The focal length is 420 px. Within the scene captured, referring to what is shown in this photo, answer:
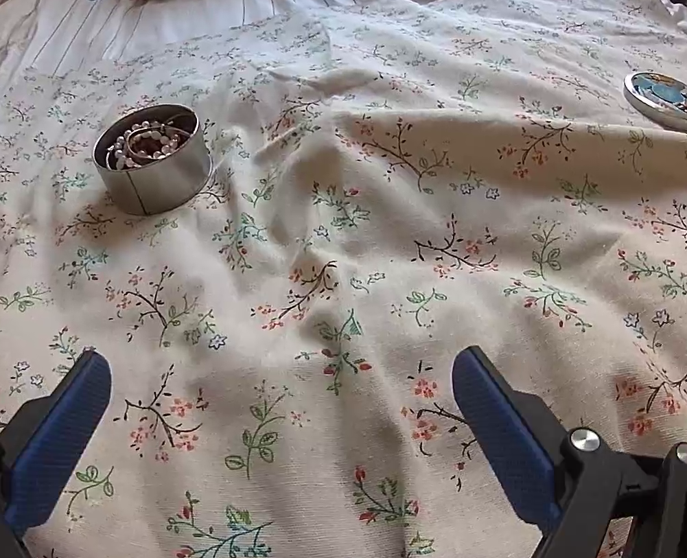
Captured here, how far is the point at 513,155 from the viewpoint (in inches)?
10.84

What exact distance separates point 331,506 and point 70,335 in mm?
203

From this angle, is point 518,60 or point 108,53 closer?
point 518,60

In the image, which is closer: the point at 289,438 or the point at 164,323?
the point at 289,438

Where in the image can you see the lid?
(668, 101)

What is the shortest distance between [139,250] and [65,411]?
0.232 meters

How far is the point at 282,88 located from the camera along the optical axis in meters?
0.373

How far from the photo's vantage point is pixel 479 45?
386mm

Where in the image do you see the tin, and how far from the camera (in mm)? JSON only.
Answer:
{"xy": [153, 176], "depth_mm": 301}

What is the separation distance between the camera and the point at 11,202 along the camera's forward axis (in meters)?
0.354

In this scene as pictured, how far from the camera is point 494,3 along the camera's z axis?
0.494 meters

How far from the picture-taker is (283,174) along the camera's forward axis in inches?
12.00

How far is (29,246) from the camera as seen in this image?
0.289m

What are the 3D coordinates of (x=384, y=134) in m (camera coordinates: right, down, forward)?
(0.032, -0.104, 0.295)

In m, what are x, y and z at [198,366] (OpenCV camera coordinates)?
(-0.073, 0.046, 0.205)

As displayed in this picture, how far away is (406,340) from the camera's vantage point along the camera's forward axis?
0.669 feet

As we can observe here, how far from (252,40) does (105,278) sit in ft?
1.406

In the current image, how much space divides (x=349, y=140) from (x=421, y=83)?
120mm

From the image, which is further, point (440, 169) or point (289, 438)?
point (440, 169)
